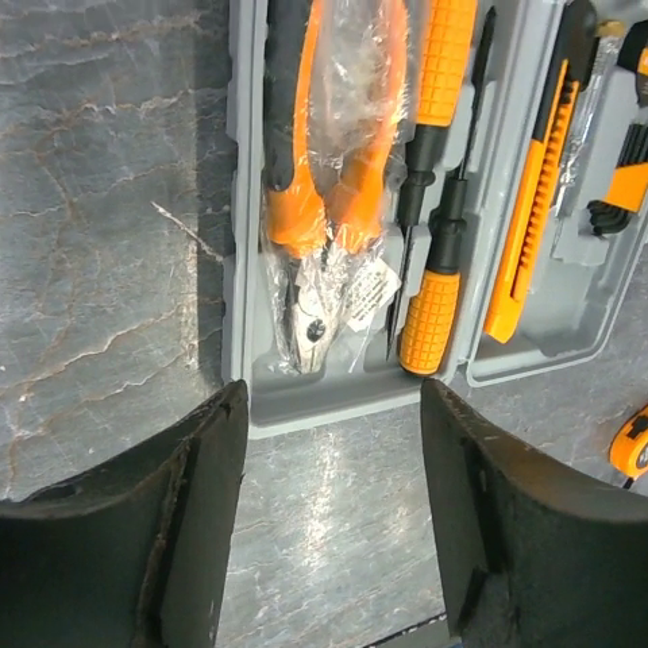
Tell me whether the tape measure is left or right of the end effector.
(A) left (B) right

B

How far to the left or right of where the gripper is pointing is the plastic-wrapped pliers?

0.2 inches left.

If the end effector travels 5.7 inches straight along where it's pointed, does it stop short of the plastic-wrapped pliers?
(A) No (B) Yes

A

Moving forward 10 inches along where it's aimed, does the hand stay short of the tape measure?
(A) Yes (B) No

B

